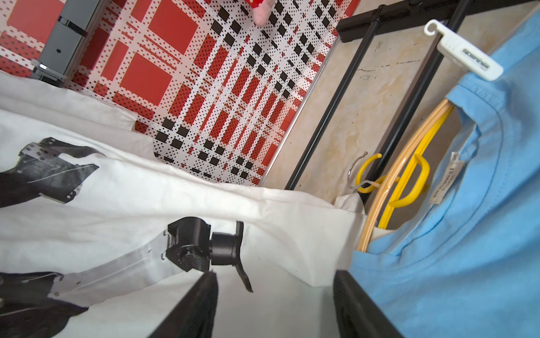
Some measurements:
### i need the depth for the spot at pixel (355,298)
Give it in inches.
~2.9 inches

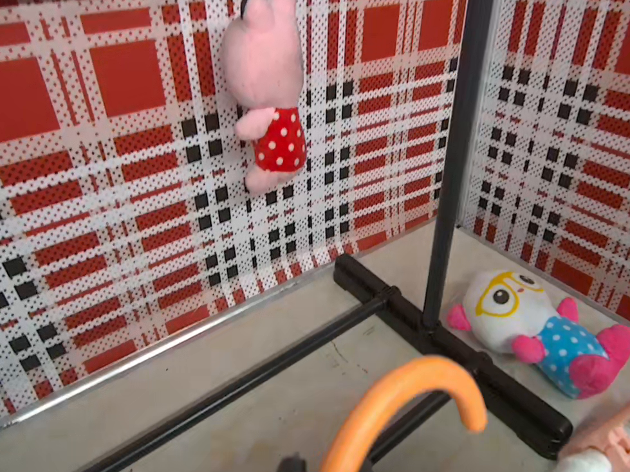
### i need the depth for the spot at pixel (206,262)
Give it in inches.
~26.1 inches

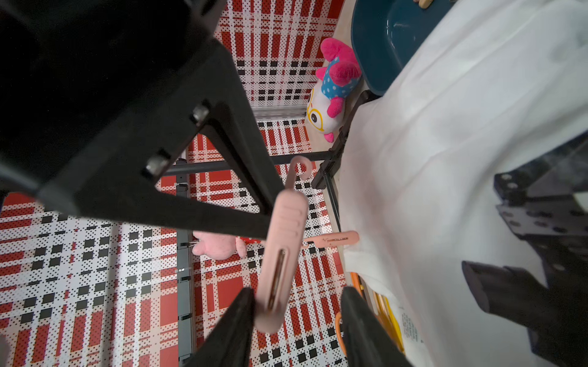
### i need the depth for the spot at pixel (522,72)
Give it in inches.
~3.5 inches

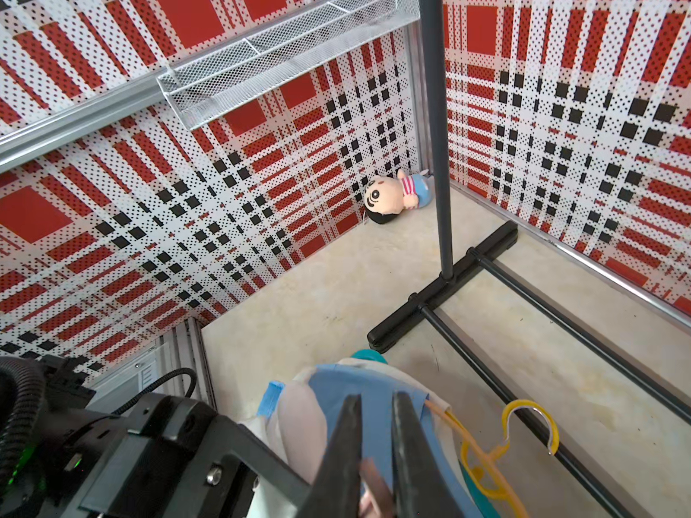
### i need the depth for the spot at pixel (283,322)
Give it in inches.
~26.1 inches

